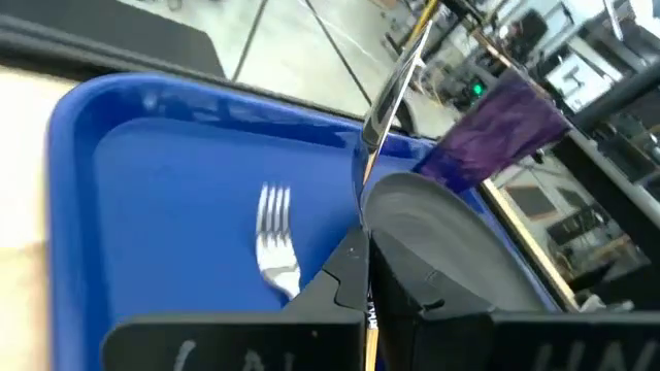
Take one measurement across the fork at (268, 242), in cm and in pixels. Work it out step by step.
Physical size ~ 2.5 cm
Opposite edges: (255, 244), (291, 239)
Size in pixels = sqrt((291 - 255)**2 + (244 - 239)**2) = 36 px
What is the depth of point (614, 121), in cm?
75.2
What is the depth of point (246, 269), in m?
0.199
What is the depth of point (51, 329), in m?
0.117
